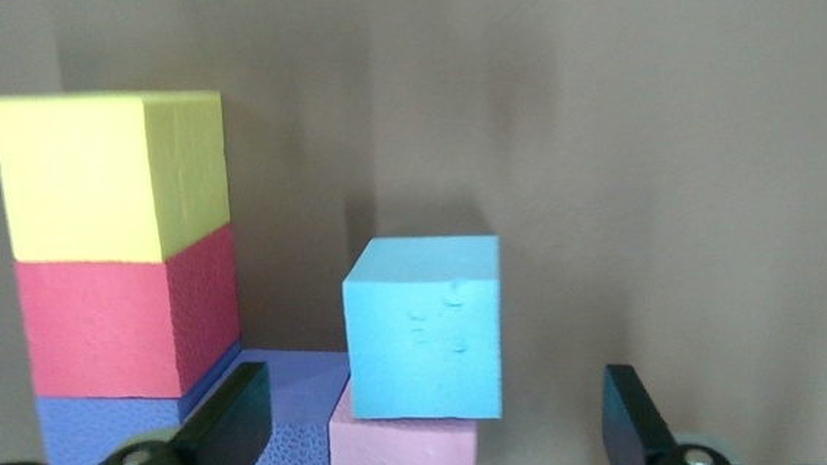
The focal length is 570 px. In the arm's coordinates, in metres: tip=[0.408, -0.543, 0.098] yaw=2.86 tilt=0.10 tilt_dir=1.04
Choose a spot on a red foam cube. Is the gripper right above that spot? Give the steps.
Red foam cube: at (124, 323)
Spot straight below the gripper: (448, 320)
Gap right in the image ≈ -0.125 m
Gap up in the image ≈ 0.000 m
Image right, in the arm's axes = (cos(yaw), sin(yaw)) = (cos(2.86), sin(2.86)) = (-0.961, 0.278)
Image up, in the arm's axes = (-sin(yaw), cos(yaw)) = (-0.278, -0.961)
Move = gap right × image right + gap up × image up = -0.125 × (-0.961, 0.278) + 0.000 × (-0.278, -0.961) = (0.120, -0.035) m
Goal = tip + move = (0.408, -0.543) + (0.120, -0.035) = (0.528, -0.578) m
Length of the move = √(0.120² + (-0.035)²) = 0.125 m
Lined up (within 0.02 m)? 0.125 ≥ 0.02, so no
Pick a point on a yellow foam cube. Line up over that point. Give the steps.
Yellow foam cube: at (116, 177)
Spot straight below the gripper: (448, 320)
Gap right in the image ≈ -0.120 m
Gap up in the image ≈ 0.058 m
Image right, in the arm's axes = (cos(yaw), sin(yaw)) = (cos(2.86), sin(2.86)) = (-0.961, 0.278)
Image up, in the arm's axes = (-sin(yaw), cos(yaw)) = (-0.278, -0.961)
Move = gap right × image right + gap up × image up = -0.120 × (-0.961, 0.278) + 0.058 × (-0.278, -0.961) = (0.099, -0.089) m
Goal = tip + move = (0.408, -0.543) + (0.099, -0.089) = (0.507, -0.632) m
Length of the move = √(0.099² + (-0.089)²) = 0.133 m
Lined up to begin with (within 0.02 m)? 0.133 ≥ 0.02, so no
